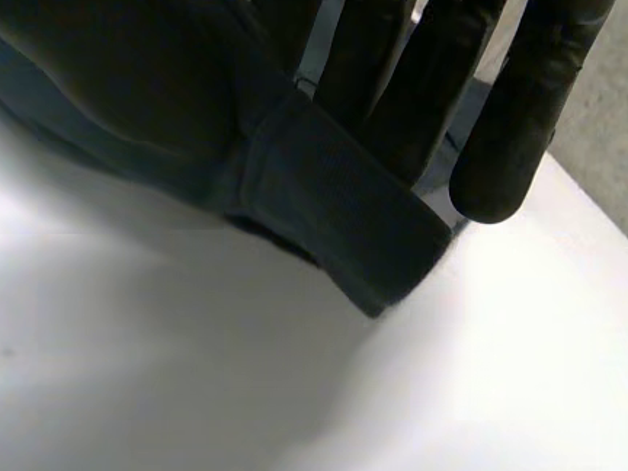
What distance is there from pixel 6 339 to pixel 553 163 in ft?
1.59

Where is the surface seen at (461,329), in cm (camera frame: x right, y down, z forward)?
(7.6, 4.8, 29.7)

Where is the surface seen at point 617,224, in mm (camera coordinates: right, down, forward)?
(275, -10, 517)

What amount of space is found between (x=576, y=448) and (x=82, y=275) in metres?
0.25

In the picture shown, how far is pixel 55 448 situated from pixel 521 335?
0.804 ft

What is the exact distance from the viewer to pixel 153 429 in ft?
0.61

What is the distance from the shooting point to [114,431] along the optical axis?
18.0 cm

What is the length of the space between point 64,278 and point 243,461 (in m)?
0.09

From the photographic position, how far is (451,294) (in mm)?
309

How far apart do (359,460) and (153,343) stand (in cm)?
8.9

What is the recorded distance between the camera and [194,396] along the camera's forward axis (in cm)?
19.9

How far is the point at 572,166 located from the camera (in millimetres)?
539

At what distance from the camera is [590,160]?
1.729ft

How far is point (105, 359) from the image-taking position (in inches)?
7.46

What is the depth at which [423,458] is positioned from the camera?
237 millimetres

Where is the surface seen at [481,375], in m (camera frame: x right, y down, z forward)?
(0.082, 0.068, 0.284)

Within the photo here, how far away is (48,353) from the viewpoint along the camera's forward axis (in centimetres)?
18.1

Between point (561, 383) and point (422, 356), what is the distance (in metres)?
0.10
